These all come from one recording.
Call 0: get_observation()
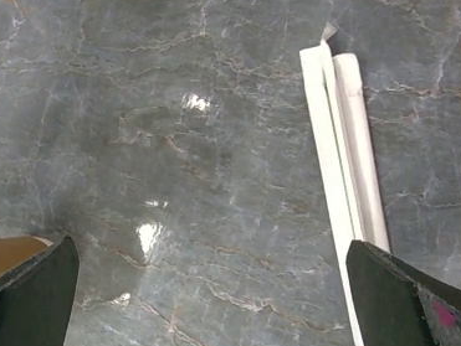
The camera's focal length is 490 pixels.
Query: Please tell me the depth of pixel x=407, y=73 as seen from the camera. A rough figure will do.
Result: About 28 cm.
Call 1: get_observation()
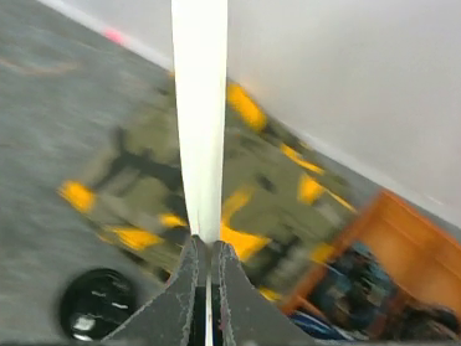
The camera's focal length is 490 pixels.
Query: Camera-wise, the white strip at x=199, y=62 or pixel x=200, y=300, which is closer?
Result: Pixel x=200, y=300.
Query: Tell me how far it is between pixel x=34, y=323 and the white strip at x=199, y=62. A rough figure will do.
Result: About 49 cm.
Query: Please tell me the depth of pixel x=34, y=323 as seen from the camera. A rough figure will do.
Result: About 52 cm.
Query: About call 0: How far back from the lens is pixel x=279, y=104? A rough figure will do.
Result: About 31 cm.
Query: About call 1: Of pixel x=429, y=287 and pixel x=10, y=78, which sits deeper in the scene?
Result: Pixel x=10, y=78.
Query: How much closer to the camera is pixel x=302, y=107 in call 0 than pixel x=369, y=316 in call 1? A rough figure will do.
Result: 17 cm.
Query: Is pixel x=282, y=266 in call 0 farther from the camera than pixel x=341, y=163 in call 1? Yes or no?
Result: No.
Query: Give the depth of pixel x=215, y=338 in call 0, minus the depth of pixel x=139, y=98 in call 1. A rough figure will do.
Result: -34 cm.
